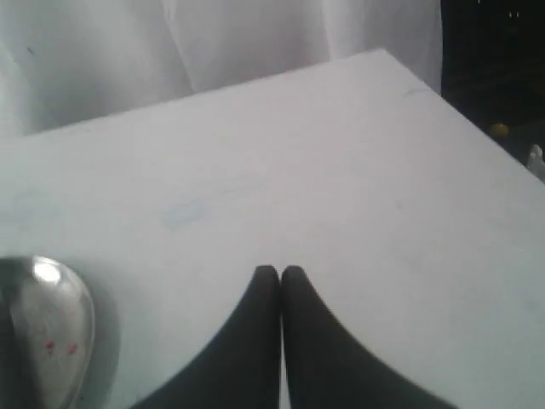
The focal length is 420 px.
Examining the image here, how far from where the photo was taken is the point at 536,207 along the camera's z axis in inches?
14.78

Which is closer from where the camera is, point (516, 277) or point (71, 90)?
point (516, 277)

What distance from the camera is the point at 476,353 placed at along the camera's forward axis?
0.28 m

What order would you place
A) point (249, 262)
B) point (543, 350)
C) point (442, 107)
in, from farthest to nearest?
point (442, 107) → point (249, 262) → point (543, 350)

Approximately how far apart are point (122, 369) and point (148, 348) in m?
0.02

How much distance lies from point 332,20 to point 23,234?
47.9 centimetres

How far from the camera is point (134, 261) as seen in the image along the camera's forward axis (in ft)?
1.32

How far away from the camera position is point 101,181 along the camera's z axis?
1.706ft

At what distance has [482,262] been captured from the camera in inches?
13.29

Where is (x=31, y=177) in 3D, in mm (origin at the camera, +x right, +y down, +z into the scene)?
(-311, -9, 550)

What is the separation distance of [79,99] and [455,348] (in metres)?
0.59

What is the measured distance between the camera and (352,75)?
0.64 meters

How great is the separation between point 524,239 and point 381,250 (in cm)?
11.5

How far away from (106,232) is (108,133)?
0.731ft

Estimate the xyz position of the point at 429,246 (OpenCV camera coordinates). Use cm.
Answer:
(13.5, 5.3, 36.0)

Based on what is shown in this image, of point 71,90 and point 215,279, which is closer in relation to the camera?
point 215,279

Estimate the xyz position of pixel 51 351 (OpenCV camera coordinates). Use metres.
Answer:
(-0.167, 0.127, 0.323)

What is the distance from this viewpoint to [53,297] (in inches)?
14.26

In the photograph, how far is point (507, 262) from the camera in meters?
0.34

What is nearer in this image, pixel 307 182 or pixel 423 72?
pixel 307 182

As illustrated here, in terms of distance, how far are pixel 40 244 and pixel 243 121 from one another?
0.29 meters

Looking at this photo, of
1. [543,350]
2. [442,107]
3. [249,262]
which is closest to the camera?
[543,350]

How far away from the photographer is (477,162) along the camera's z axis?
0.44 meters
